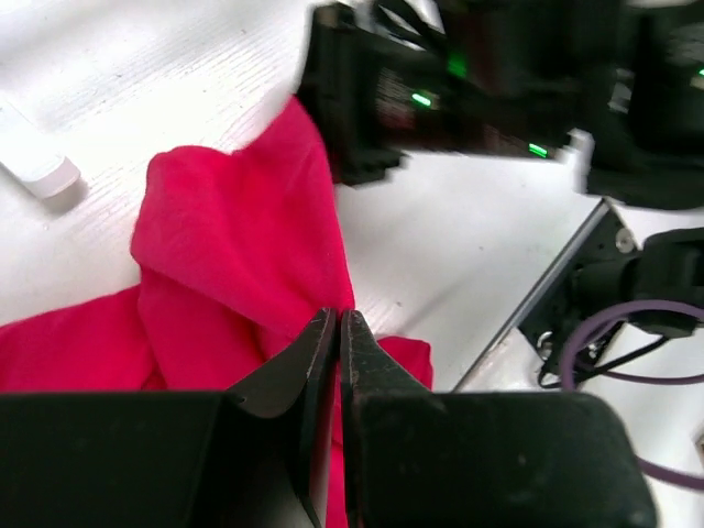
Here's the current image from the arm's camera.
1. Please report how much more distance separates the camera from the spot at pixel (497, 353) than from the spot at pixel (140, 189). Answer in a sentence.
Taking the spot at pixel (140, 189) as the reference, the spot at pixel (497, 353) is farther away by 122 millimeters.
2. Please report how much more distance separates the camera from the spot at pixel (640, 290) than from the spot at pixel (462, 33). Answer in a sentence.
Taking the spot at pixel (462, 33) as the reference, the spot at pixel (640, 290) is farther away by 204 millimeters.
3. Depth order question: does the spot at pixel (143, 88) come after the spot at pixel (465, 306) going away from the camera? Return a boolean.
false
